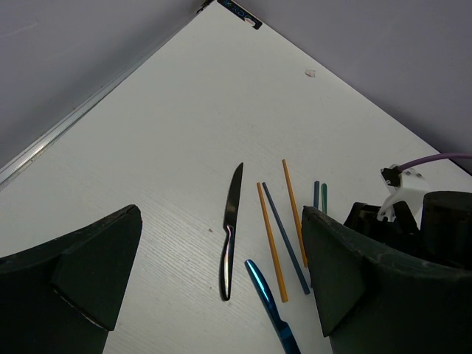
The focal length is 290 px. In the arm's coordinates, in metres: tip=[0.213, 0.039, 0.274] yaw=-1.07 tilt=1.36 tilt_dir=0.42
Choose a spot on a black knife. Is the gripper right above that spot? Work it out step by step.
Black knife: pixel (231, 236)
Where the gripper would land: (150, 277)
Offset right in the image ≈ 0.110 m
Offset up in the image ≈ 0.064 m
Image right, in the arm's axes = (cos(yaw), sin(yaw)) = (cos(-1.07), sin(-1.07)) = (0.480, -0.877)
Image up, in the arm's axes = (-sin(yaw), cos(yaw)) = (0.877, 0.480)
Move = offset right × image right + offset up × image up = 0.110 × (0.480, -0.877) + 0.064 × (0.877, 0.480) = (0.109, -0.066) m
Target = tip + move = (0.213, 0.039) + (0.109, -0.066) = (0.322, -0.027) m
Distance to move = √(0.109² + (-0.066)²) = 0.127 m
Lined up (within 0.02 m)? 0.127 ≥ 0.02, so no
